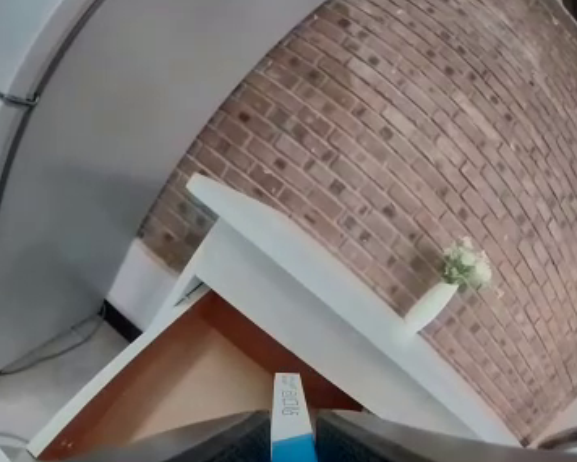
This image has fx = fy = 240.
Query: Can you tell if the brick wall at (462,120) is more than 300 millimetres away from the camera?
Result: yes
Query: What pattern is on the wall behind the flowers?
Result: Brick
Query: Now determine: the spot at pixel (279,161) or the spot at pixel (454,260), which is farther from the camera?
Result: the spot at pixel (279,161)
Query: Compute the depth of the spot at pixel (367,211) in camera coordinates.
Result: 767 millimetres
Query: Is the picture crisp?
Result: No, it looks slightly soft, with little fine detail.
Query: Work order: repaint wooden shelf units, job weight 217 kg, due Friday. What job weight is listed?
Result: 217 kg
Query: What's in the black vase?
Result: The vase is white; it holds flowers.
